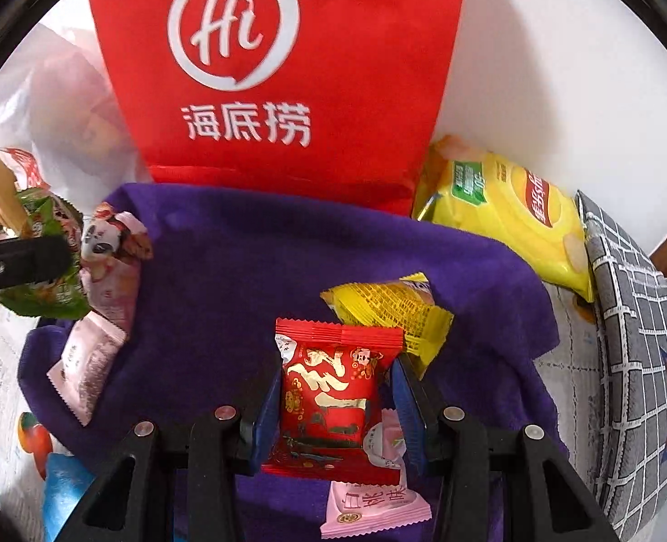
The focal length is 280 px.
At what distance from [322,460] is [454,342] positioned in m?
0.104

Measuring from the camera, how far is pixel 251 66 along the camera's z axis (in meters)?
0.114

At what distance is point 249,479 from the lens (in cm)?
11.4

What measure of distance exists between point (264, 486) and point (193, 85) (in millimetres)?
232

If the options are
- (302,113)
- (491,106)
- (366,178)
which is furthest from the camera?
(491,106)

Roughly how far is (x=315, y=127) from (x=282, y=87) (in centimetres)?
3.0

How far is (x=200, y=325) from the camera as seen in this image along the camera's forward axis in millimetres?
164

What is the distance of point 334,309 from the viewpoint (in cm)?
15.8

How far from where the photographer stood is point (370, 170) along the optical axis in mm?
153

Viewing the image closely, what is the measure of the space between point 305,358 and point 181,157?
0.179m

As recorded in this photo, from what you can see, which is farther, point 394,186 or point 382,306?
point 394,186

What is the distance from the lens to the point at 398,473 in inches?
3.40

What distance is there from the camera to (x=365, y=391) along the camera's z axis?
0.095 metres

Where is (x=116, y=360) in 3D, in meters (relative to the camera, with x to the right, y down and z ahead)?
(-0.152, 0.059, 0.145)

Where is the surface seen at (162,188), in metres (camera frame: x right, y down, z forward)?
(-0.142, -0.071, 0.196)

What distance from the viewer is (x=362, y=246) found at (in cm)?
18.5

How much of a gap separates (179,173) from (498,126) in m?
0.283

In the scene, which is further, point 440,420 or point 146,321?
point 146,321

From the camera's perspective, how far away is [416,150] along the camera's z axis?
0.135 metres

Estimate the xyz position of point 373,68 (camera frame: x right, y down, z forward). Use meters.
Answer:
(0.018, -0.094, 0.104)

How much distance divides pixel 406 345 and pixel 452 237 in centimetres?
8.8

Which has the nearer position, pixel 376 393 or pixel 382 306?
pixel 376 393

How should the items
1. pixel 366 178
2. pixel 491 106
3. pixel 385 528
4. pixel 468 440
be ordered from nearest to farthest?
pixel 468 440 → pixel 385 528 → pixel 366 178 → pixel 491 106
